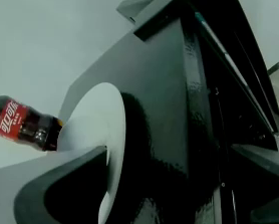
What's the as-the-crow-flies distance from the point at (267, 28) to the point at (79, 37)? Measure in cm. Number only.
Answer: 89.4
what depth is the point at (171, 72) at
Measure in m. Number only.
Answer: 0.118
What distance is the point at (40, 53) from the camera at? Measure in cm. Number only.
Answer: 51.5
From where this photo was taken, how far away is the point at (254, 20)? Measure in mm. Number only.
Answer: 495
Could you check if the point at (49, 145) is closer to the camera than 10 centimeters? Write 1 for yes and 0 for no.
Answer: 0
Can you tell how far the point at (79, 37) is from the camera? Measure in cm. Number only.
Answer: 50.2
